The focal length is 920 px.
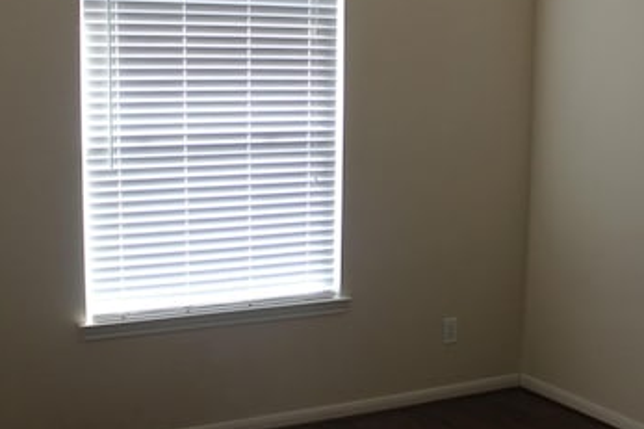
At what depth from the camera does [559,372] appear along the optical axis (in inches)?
182

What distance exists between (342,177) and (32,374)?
160 centimetres

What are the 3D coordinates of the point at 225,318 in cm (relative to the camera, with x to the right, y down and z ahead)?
(-43, 46, 410)

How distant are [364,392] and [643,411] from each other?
50.3 inches

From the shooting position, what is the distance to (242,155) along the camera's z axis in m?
4.06

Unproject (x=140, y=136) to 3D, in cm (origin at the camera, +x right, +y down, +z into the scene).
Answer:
(-76, -32, 385)

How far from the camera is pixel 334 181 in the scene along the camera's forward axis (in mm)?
4282

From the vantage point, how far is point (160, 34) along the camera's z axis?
3828 millimetres

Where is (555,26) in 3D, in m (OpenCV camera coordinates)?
(1.14, -0.91, 4.50)

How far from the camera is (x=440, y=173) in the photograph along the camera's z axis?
4.49m

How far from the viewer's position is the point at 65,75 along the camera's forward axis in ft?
12.1

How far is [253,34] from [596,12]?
1591 millimetres

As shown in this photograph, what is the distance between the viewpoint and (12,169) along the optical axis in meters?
3.64

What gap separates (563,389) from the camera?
15.1ft

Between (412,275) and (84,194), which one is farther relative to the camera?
(412,275)

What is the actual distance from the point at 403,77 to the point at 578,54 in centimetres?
84

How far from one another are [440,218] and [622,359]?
3.50 ft

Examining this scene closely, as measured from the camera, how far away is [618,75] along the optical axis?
415cm

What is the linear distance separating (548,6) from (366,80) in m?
1.04
